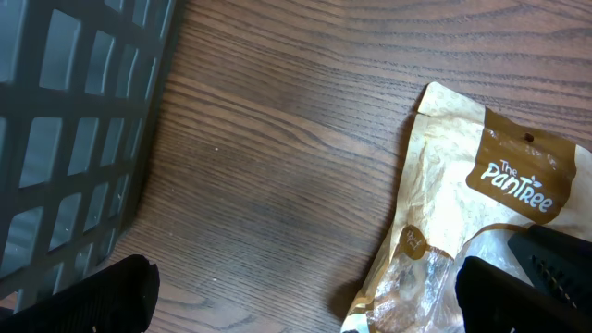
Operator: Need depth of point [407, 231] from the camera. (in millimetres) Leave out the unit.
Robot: 203
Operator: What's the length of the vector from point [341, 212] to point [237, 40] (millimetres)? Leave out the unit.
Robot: 149
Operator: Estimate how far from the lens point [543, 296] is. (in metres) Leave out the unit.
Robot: 0.067
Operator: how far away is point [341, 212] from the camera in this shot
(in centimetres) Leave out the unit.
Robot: 22.9
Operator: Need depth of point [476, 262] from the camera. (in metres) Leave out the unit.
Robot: 0.086
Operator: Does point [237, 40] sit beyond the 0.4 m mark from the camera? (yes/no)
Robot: no
